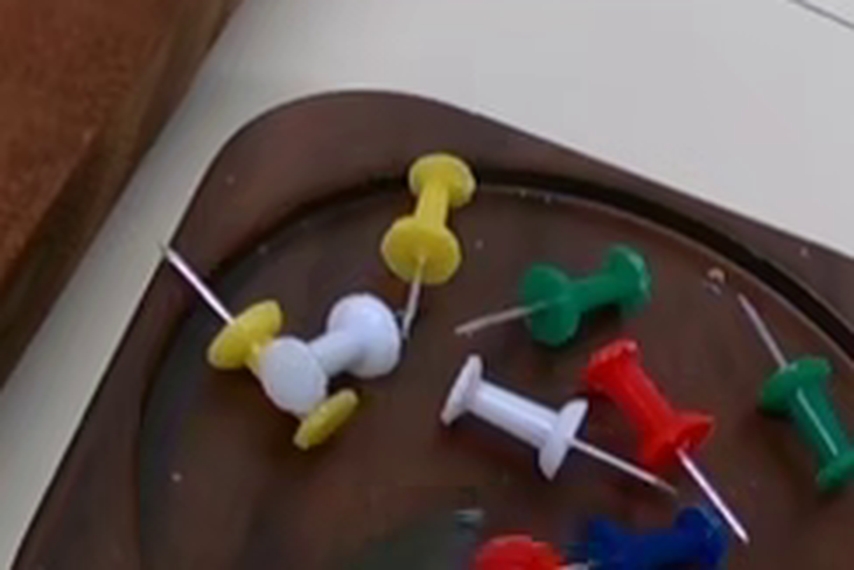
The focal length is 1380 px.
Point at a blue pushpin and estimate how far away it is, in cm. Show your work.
Location: (624, 561)
Endpoints: (587, 565), (726, 549)
Apparent size = √((726 − 587)² + (565 − 549)²) = 140 px
Physical size ≈ 1.4 cm
Distance from the camera = focal length × physical size ÷ apparent size = 1380 × 1.4 ÷ 140 = 13.8 cm
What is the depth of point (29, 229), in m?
0.120
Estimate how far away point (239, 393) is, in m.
0.125
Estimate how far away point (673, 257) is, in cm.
16.0
